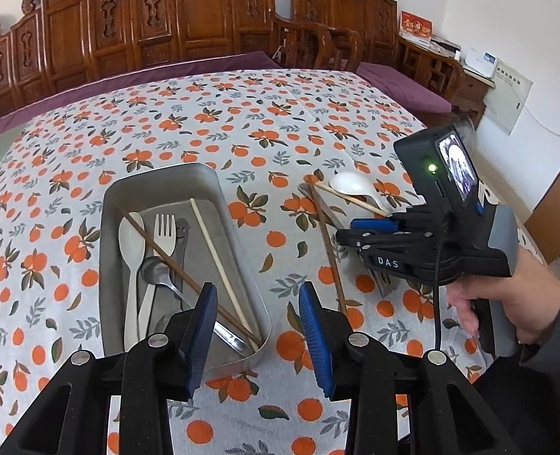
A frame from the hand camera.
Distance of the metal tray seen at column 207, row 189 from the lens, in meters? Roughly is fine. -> 0.30
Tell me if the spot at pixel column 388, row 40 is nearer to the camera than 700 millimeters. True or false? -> False.
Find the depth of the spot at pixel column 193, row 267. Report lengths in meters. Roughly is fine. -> 0.25
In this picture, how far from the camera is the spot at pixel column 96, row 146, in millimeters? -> 373
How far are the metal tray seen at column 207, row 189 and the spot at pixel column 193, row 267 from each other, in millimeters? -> 95
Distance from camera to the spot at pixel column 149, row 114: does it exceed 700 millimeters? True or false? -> False.
